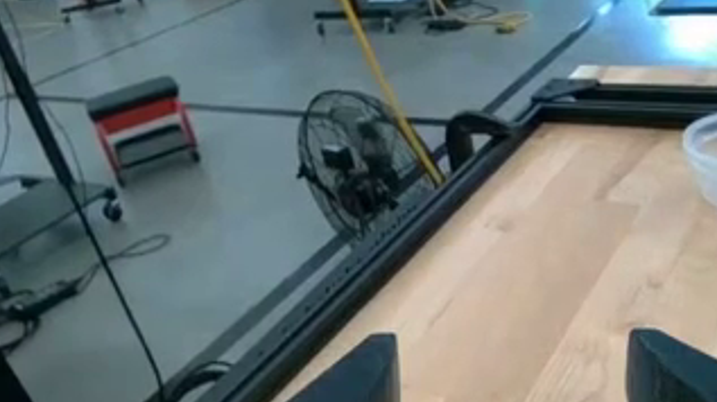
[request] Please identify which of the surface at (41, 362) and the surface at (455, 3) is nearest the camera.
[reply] The surface at (41, 362) is closest.
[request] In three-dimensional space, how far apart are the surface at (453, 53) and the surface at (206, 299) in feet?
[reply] That's roughly 6.3 feet.
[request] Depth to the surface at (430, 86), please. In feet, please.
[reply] Estimated at 10.9 feet.
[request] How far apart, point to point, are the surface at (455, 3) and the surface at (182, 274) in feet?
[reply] My estimate is 8.9 feet.
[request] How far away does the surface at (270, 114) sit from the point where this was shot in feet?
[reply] The camera is 12.7 feet from the surface at (270, 114).
